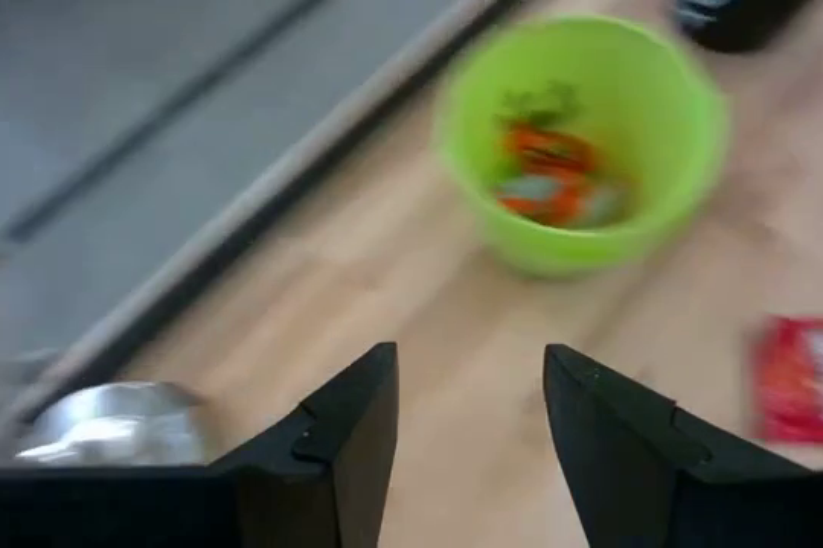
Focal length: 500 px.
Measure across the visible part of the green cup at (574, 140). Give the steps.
Actual size ≈ 14.8 cm
Endpoints: (471, 195), (703, 73)
Size in the image = √((703 − 471)² + (195 − 73)²) = 262 px
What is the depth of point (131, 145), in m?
1.513
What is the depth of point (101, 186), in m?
1.475
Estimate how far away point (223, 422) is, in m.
0.348
